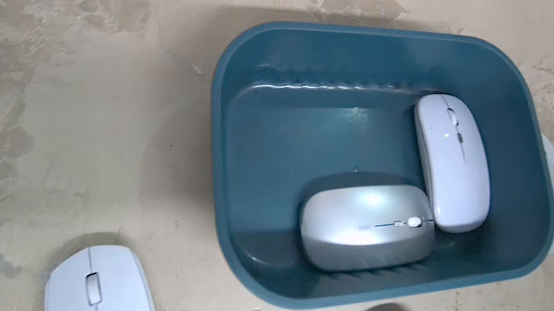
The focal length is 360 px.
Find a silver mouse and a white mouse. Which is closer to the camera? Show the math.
Silver mouse: at (366, 226), depth: about 25.8 cm
White mouse: at (453, 163), depth: about 28.9 cm
Comparison: 25.8 < 28.9
Closer: silver mouse
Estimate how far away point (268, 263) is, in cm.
25.6
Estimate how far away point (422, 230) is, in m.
0.275
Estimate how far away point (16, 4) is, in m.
0.250
